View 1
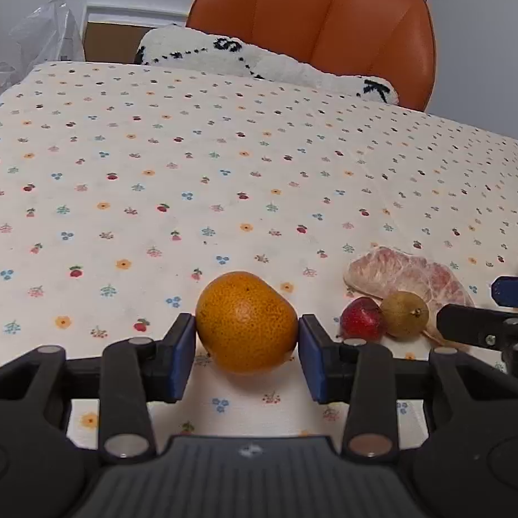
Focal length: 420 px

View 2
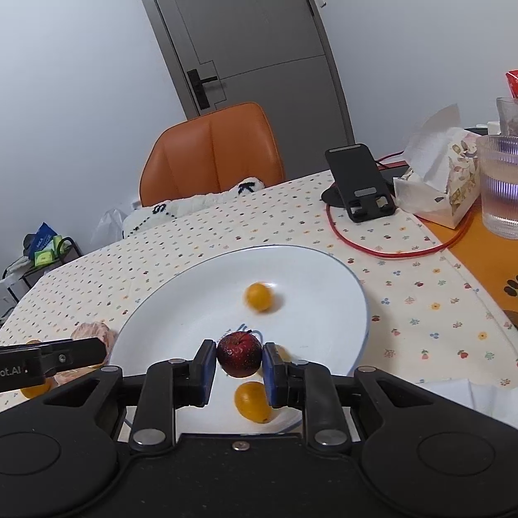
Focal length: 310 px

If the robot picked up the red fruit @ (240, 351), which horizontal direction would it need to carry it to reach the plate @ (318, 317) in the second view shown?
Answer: right
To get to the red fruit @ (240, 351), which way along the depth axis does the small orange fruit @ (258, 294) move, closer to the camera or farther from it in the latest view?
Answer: closer
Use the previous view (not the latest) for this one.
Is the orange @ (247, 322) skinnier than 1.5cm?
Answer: no
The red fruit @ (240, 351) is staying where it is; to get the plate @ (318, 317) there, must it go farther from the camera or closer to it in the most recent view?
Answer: closer
